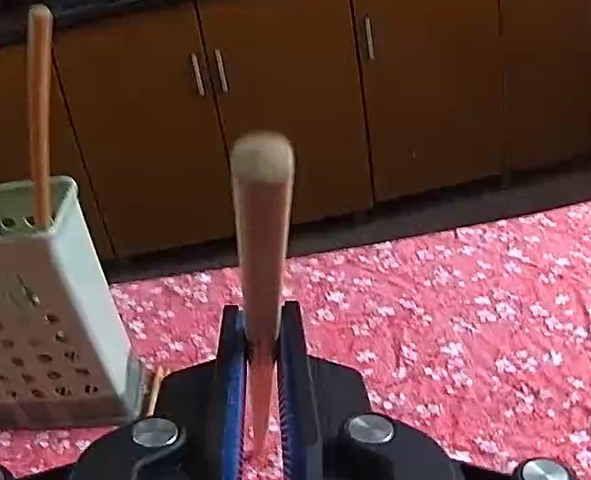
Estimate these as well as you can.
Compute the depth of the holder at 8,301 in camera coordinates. Maybe 268 mm.
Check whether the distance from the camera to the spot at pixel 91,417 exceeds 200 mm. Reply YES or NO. YES.
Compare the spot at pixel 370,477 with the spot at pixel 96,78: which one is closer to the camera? The spot at pixel 370,477, it seems.
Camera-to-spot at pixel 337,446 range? It's roughly 83 mm from the lens.
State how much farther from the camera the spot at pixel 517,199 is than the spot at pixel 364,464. It's 1560 mm deeper.
